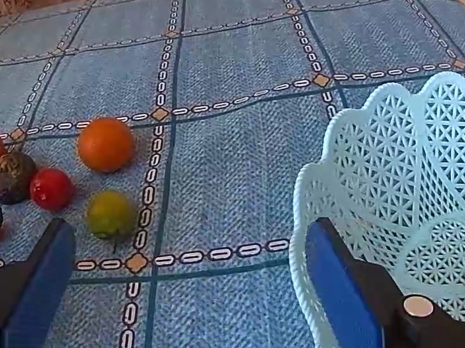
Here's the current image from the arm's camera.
How wide is the orange fruit @ (107,145) where the fingers would close on it, in cm? Format: JSON -> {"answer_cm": 3.9}
camera to the dark round fruit @ (13,172) distance pls
(in cm) Format: JSON -> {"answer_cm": 27.1}
Quick one: the light blue lattice basket or the orange fruit @ (107,145), which is farther out from the camera? Format: JSON -> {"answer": "orange fruit"}
